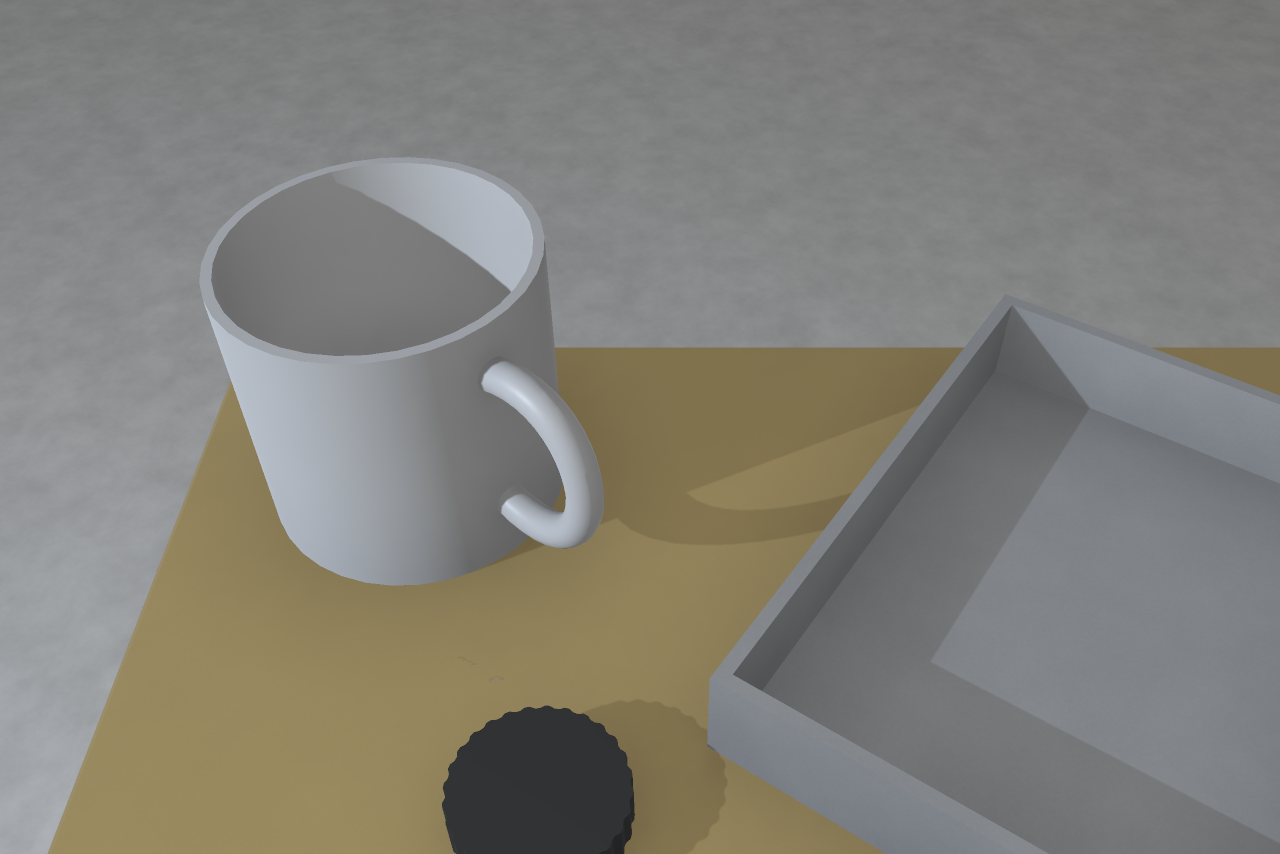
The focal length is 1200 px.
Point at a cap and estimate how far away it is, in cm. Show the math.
Location: (540, 787)
Opposite edges: (446, 780), (632, 780)
Span in the image = 632 − 446 = 186 px
Physical span ≈ 4.5 cm
Distance from the camera = focal length × physical span ÷ span in the image = 1200 × 4.5 ÷ 186 = 29.0 cm
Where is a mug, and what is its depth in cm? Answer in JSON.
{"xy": [414, 418], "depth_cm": 30.3}
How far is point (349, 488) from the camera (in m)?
0.32
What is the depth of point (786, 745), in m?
0.28
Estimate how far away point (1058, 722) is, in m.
0.31
